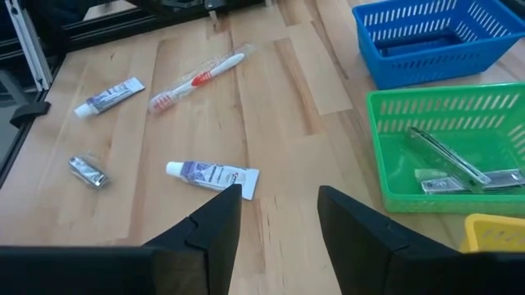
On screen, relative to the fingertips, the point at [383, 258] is lower.
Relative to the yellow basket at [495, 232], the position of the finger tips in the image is higher.
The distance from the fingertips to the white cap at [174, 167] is 213 mm.
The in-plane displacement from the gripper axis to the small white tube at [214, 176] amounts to 60 mm left and 72 mm down.
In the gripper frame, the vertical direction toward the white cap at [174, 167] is down.
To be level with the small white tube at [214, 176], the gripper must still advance 160 mm.
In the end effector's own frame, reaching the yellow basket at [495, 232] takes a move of 150 mm right, 61 mm down and 53 mm forward.
